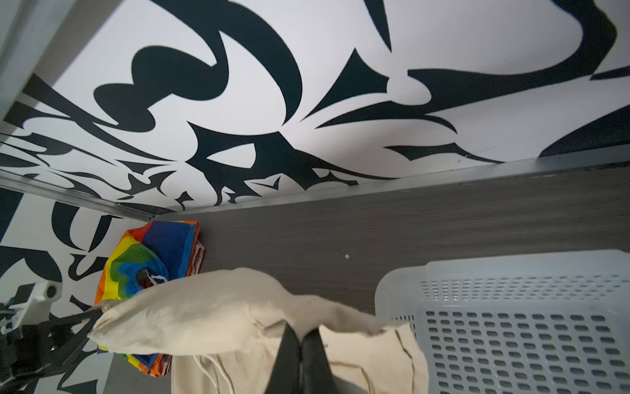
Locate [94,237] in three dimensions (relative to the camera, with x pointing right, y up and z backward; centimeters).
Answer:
(-65.4, -11.5, -69.0)

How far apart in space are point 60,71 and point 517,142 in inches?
21.59

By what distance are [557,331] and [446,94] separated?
278 mm

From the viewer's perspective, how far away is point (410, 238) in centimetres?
35.4

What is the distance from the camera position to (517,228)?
0.963 feet

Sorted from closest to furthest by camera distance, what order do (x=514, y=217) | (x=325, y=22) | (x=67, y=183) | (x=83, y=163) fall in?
(x=325, y=22) → (x=514, y=217) → (x=83, y=163) → (x=67, y=183)

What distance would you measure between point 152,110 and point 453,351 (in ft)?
1.629

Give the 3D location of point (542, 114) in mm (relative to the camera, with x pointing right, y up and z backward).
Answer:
(255, 84, -236)

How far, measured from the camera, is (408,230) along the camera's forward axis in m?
0.359

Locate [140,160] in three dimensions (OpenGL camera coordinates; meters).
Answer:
(-0.325, 0.070, -0.440)

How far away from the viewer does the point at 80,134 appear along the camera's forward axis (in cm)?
37.4

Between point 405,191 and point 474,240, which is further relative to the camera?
point 405,191

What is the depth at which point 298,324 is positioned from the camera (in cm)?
8.4

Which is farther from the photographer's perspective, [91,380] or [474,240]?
[91,380]

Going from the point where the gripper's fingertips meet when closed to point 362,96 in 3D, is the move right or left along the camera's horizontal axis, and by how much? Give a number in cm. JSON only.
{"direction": "right", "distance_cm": 6.5}

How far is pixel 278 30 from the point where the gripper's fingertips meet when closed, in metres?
0.203

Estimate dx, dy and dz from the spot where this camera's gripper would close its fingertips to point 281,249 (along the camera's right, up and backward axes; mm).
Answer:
(-46, -51, -375)

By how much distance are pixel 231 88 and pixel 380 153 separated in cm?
22.1

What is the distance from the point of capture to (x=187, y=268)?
55.5 centimetres

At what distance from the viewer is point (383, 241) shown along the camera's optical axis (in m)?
0.373

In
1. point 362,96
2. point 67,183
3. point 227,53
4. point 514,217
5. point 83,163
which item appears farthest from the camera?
point 67,183

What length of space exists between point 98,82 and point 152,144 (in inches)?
5.11

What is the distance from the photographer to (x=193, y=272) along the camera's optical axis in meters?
0.563

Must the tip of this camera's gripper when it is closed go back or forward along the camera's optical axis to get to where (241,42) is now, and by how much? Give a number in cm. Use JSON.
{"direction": "forward", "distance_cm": 10.3}

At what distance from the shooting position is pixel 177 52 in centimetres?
21.1

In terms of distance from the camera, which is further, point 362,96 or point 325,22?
point 362,96

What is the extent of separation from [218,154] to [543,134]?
453mm
